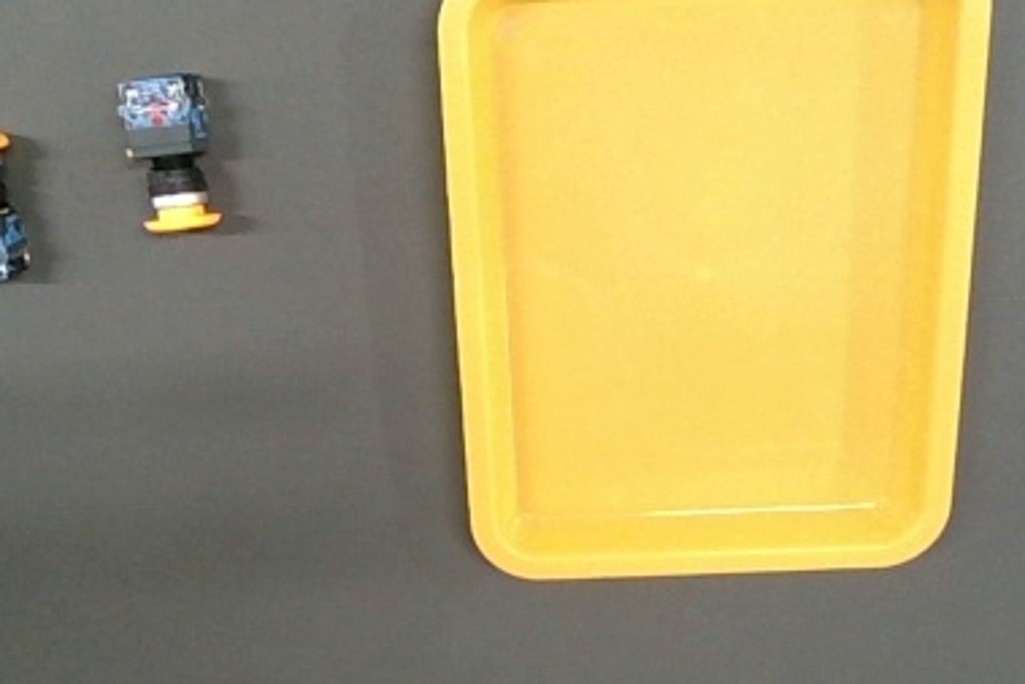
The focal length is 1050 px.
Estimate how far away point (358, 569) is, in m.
0.63
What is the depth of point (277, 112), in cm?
54.9
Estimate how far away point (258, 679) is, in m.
0.65
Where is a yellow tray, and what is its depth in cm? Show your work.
Position in the image: (715, 258)
Opposite edges: (452, 267), (971, 247)
Apparent span = √((971 − 452)² + (267 − 247)²) = 519 px
Real span ≈ 26.5 cm
Depth = focal length × real span ÷ apparent span = 1050 × 26.5 ÷ 519 = 53.6 cm
